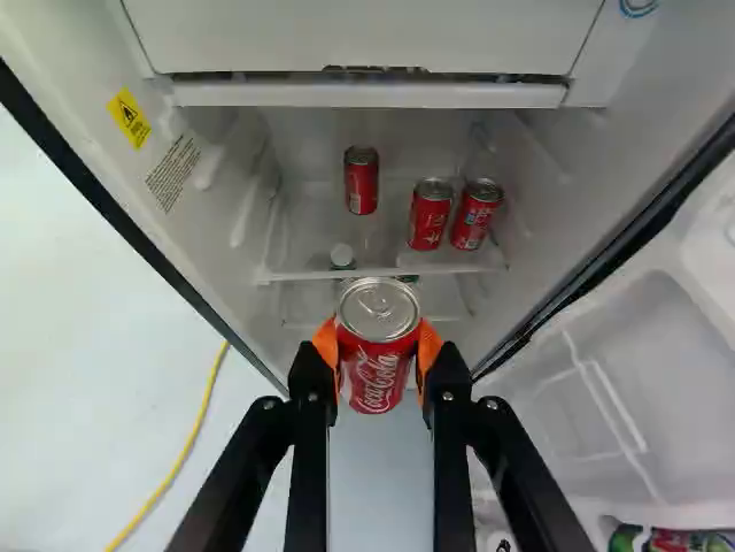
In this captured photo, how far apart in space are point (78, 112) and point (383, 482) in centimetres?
72.3

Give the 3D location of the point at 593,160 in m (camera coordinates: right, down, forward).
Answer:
(0.214, -0.127, 0.270)

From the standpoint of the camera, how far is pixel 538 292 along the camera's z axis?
37.1 centimetres

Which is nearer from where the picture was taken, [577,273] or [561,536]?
[561,536]

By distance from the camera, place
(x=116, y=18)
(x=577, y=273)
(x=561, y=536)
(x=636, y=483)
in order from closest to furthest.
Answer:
1. (x=561, y=536)
2. (x=116, y=18)
3. (x=636, y=483)
4. (x=577, y=273)

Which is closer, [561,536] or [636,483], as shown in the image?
[561,536]

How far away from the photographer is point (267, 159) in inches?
18.74

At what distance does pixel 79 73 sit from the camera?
15.0 cm

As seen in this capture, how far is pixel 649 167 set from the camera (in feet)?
0.719

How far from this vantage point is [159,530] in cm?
53.8

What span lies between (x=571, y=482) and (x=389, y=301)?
276 millimetres

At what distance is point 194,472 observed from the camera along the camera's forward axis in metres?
0.599

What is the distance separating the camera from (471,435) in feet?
0.384

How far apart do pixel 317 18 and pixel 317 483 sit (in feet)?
0.872

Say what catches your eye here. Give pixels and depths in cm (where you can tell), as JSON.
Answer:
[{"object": "drink can", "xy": [377, 385], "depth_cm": 15.4}, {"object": "shelf", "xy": [304, 276]}]

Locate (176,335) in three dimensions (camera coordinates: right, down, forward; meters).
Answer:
(-0.577, 0.135, 0.777)

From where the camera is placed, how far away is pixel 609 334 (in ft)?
0.738

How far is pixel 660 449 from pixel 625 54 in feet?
1.002
